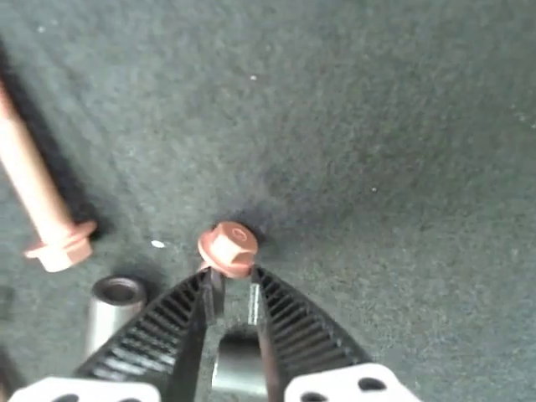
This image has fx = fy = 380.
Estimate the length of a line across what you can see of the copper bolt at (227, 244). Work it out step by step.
True size ≈ 1.8 cm
Edges: (218, 272), (236, 222)
Size in pixels = √((236 − 218)² + (272 − 222)²) = 53 px
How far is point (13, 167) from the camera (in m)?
0.118
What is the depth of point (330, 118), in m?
0.114
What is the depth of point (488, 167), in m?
0.122
